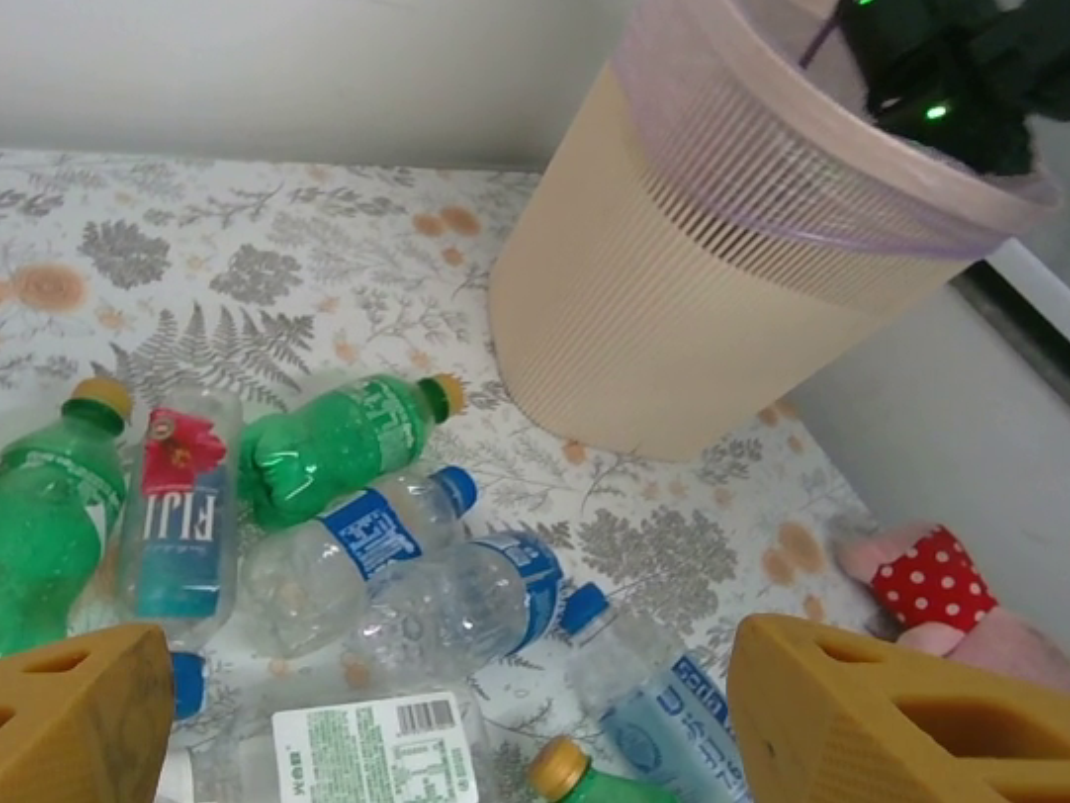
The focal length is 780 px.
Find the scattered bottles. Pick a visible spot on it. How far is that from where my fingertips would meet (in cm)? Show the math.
Where the fingertips would meet: pixel (450, 658), depth ~ 9.3 cm
Scattered bottles: pixel (341, 449), depth ~ 43.4 cm
Forward = object depth - fingertip depth = 43.4 - 9.3 = 34.1 cm
Right of the fingertips ~ -5.4 cm
Down from the fingertips ~ 1.1 cm
Total distance = sqrt(forward**2 + right**2 + down**2) = sqrt(34.1**2 + (-5.4)**2 + 1.1**2) = 34.5 cm
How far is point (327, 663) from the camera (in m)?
0.407
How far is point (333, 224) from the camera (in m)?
0.634
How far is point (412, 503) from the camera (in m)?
0.435
